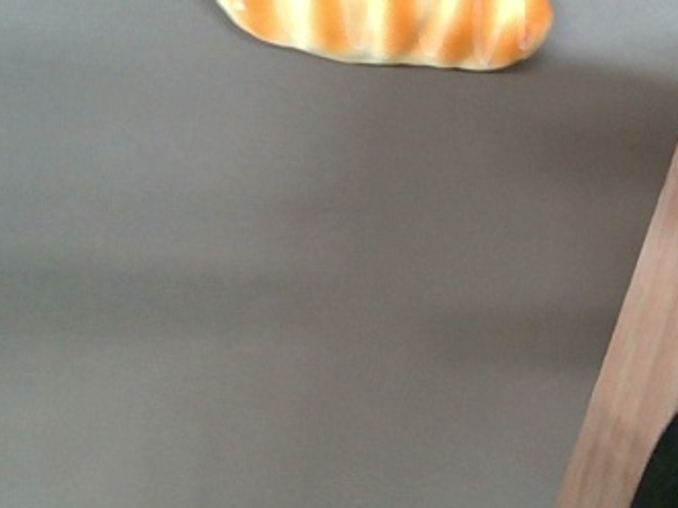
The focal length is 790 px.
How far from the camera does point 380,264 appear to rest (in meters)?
0.372

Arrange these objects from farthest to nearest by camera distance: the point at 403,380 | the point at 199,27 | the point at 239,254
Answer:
the point at 403,380 > the point at 239,254 > the point at 199,27

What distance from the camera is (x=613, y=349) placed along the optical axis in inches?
7.64

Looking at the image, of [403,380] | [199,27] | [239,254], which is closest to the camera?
[199,27]

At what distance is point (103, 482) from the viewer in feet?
1.334

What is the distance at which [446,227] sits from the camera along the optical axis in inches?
14.46

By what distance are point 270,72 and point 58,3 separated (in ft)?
0.280

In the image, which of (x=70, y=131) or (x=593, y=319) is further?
(x=593, y=319)

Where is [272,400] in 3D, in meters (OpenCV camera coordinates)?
(-0.031, 0.072, 0.395)

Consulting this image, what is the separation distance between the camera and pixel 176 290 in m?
0.374

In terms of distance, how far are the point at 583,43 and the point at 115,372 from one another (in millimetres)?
262

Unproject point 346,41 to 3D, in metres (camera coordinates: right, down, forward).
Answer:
(0.003, -0.082, 0.308)

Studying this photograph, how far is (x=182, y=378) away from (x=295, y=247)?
0.276ft

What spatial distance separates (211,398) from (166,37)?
0.552ft

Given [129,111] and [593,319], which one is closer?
[129,111]

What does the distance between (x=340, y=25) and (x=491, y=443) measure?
0.228 m

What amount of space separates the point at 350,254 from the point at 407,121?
0.067 metres

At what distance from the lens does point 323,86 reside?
1.130 ft

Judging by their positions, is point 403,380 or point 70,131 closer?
point 70,131

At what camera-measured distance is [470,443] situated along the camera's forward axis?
408mm

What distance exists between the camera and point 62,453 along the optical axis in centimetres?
40.0

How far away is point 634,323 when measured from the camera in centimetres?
18.8

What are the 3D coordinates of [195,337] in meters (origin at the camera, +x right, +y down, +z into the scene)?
(-0.066, 0.039, 0.382)
